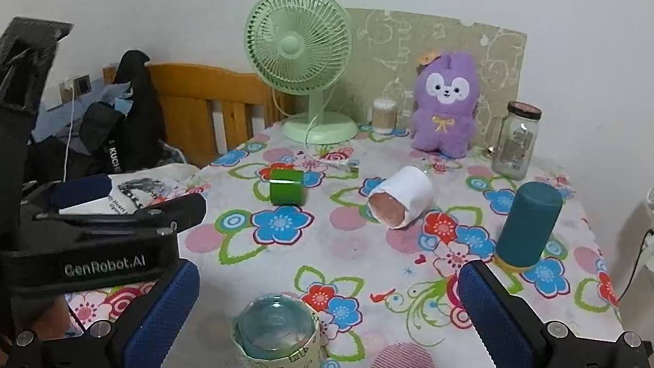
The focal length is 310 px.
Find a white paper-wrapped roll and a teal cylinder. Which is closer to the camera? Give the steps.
White paper-wrapped roll: pixel (410, 187), depth ≈ 40.2 cm
Teal cylinder: pixel (534, 212), depth ≈ 29.2 cm
Comparison: 29.2 < 40.2
Answer: teal cylinder
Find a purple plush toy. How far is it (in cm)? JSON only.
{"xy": [447, 88], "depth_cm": 58.9}
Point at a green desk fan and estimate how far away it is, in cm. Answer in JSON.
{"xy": [298, 31], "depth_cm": 52.3}
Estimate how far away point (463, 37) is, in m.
0.597
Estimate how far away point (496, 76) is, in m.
0.603
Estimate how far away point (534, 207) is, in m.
0.291
